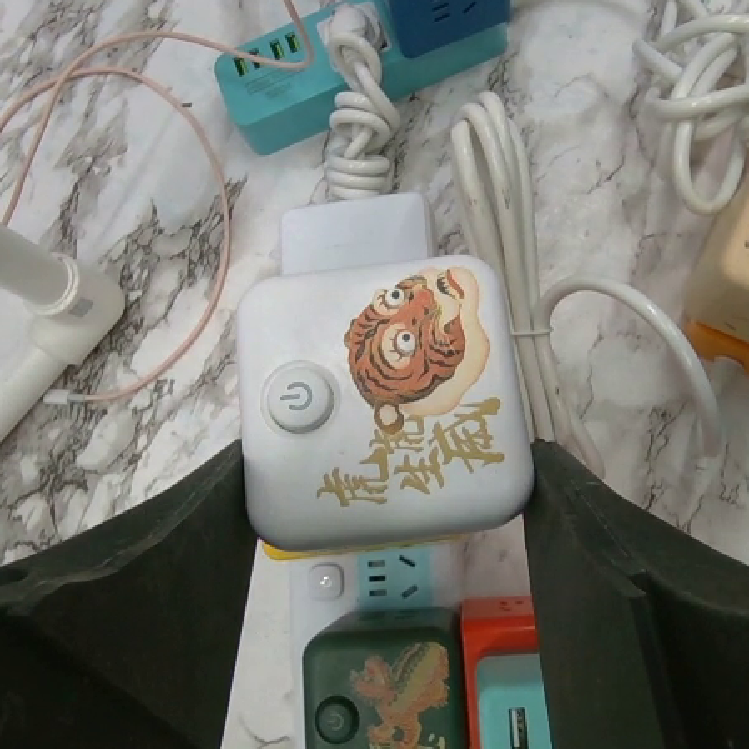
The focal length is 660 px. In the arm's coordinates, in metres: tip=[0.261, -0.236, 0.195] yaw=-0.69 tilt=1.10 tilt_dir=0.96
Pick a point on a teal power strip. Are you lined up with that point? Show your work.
Teal power strip: at (281, 109)
Going straight down, the gripper lands at: (400, 458)
Offset right in the picture ~ -0.095 m
Offset up in the picture ~ 0.202 m
Picture right, in the arm's axes = (cos(yaw), sin(yaw)) = (cos(-0.69), sin(-0.69)) = (0.771, -0.637)
Picture up, in the arm's axes = (-sin(yaw), cos(yaw)) = (0.637, 0.771)
Move = offset right * picture right + offset up * picture up = -0.095 * (0.771, -0.637) + 0.202 * (0.637, 0.771) = (0.055, 0.216) m
Goal = tip + move = (0.261, -0.236) + (0.055, 0.216) = (0.316, -0.020) m
Distance to move = sqrt(0.055**2 + 0.216**2) = 0.223 m
Lined up (within 0.02 m)? 0.223 >= 0.02, so no
